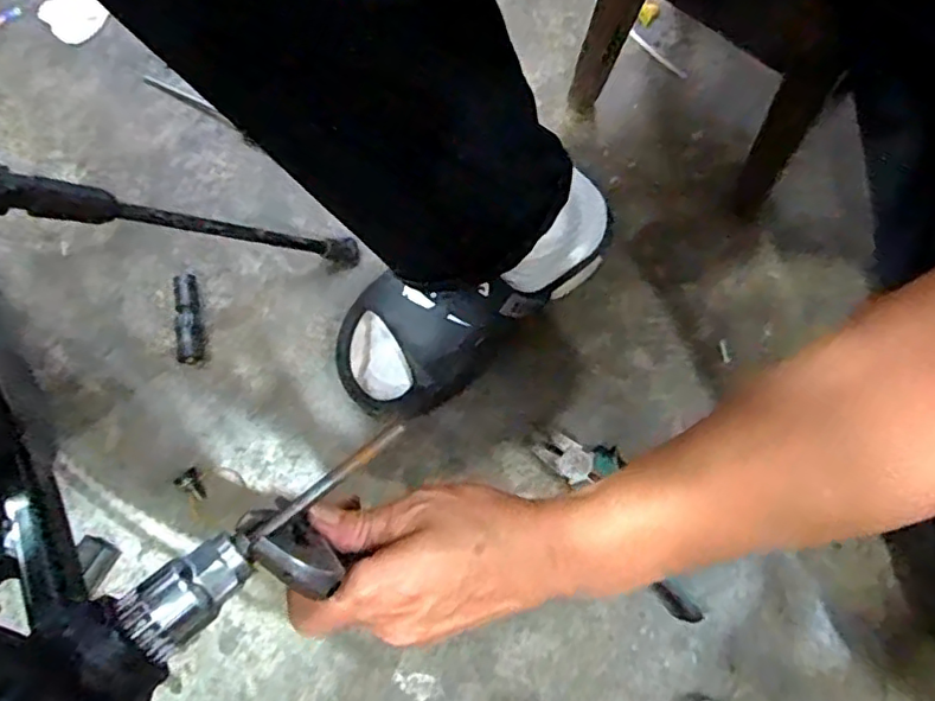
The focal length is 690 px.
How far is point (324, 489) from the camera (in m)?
0.309
